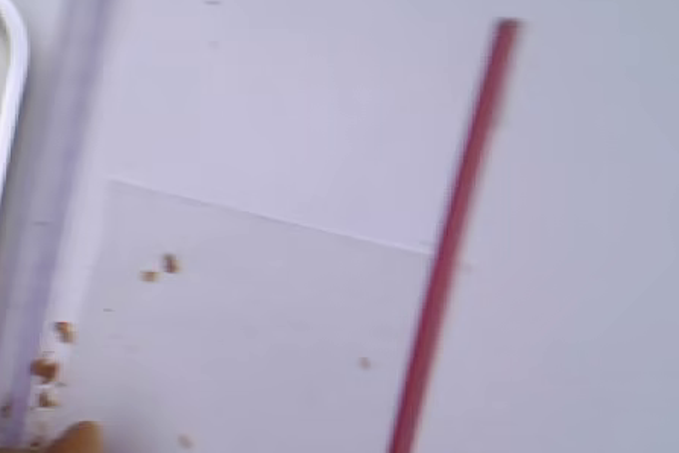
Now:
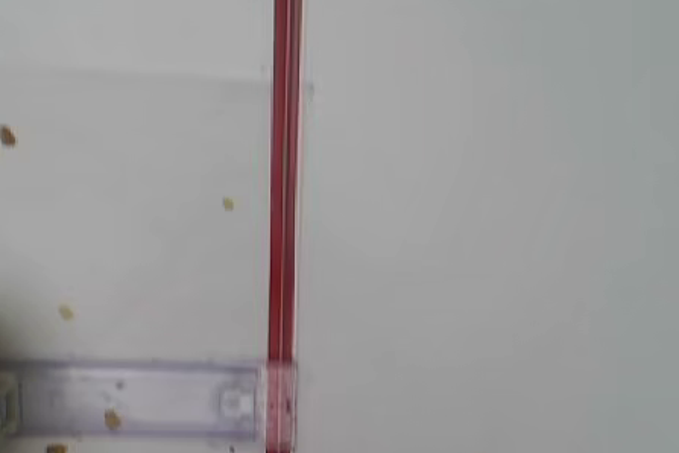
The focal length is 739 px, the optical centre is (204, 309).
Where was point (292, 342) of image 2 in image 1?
out of view
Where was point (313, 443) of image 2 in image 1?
out of view
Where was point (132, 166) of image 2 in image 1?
[278, 318]
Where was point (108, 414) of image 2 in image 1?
out of view
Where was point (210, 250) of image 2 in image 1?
[337, 410]
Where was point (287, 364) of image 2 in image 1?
out of view
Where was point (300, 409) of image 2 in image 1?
out of view
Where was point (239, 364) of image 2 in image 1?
out of view
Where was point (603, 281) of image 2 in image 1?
out of view
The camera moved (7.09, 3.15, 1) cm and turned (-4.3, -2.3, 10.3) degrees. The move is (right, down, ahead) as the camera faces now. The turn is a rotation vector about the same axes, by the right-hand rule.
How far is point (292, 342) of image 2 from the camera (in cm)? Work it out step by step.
Match in image 1: out of view, so can't triangulate
Estimated depth ≈ 30.6 cm
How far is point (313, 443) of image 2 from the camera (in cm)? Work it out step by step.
Match in image 1: out of view, so can't triangulate
Estimated depth ≈ 31.3 cm
